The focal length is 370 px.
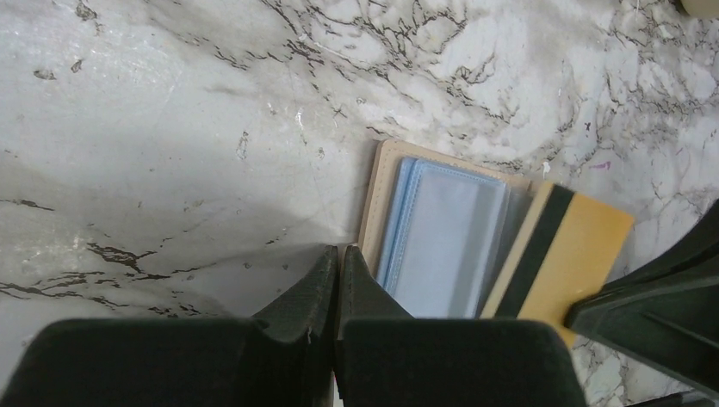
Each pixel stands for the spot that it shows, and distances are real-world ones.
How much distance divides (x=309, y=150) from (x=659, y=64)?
0.920 ft

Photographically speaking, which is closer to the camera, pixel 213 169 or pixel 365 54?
pixel 213 169

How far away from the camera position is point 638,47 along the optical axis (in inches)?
9.82

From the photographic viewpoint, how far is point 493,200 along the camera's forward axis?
7.22 inches

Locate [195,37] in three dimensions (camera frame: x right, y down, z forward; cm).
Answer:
(-5.1, -5.2, 11.6)

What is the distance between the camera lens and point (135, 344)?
0.03 meters

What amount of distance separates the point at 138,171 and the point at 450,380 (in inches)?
4.54

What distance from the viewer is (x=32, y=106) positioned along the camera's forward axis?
99mm

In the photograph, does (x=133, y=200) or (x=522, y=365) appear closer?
(x=522, y=365)

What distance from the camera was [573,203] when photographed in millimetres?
184

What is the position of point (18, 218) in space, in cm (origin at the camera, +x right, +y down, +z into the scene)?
(-9.3, 0.4, 10.1)

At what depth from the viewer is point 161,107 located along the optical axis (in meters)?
0.11

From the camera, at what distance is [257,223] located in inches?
5.34

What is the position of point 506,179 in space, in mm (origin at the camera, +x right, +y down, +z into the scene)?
(79, -13, 199)

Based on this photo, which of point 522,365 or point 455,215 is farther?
point 455,215

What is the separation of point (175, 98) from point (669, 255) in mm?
252

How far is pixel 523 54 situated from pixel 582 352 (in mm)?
225

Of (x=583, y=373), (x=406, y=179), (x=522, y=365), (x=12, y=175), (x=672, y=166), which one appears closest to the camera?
(x=522, y=365)

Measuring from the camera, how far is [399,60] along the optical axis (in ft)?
0.51

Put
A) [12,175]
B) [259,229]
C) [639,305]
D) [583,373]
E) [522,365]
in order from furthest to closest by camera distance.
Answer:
[583,373], [639,305], [259,229], [12,175], [522,365]

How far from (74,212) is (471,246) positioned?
15.6 centimetres

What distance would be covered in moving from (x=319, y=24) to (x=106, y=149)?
0.268ft

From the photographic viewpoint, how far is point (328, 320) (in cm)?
7.6
